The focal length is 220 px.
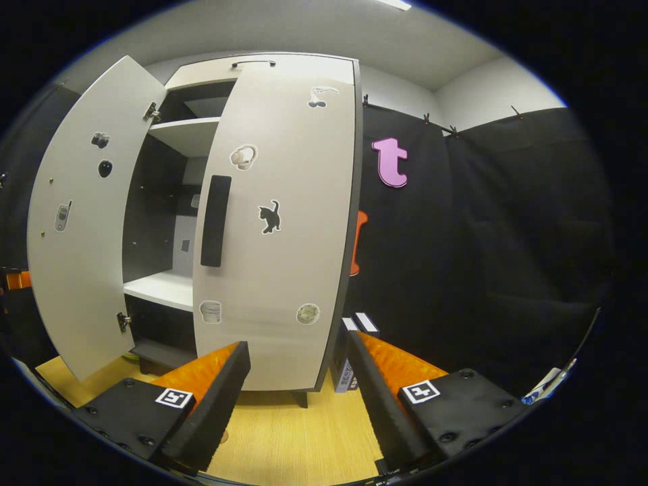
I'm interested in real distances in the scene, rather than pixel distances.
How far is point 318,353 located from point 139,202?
0.61 meters

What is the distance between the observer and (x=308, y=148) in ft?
1.22

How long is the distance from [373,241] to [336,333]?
0.58 m

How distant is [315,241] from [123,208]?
446 millimetres

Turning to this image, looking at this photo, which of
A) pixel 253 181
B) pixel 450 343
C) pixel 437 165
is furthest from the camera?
pixel 437 165

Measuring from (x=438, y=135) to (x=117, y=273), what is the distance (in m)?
1.51

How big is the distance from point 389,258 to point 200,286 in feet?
2.54

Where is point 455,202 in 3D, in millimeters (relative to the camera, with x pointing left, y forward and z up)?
(-698, 956, 236)

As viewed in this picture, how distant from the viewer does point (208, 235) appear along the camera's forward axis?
309mm

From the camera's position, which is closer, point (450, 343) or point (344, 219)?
point (344, 219)

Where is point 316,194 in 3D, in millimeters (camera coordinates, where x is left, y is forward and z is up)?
(11, 378, 100)

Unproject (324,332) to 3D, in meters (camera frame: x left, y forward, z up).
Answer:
(-0.006, 0.398, -0.203)

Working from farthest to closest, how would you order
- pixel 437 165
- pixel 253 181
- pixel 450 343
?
pixel 437 165 > pixel 450 343 > pixel 253 181

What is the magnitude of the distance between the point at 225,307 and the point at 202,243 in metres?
0.15

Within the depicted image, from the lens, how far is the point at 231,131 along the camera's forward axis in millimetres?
345

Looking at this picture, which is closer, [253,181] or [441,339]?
[253,181]

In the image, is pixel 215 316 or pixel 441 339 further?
pixel 441 339

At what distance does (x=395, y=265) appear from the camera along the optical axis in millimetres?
929

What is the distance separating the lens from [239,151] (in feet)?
1.15

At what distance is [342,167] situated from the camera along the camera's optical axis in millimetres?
384

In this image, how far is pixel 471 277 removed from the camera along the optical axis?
84.4 centimetres

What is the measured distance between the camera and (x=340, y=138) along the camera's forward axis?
381mm

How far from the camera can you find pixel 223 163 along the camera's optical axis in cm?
34.5
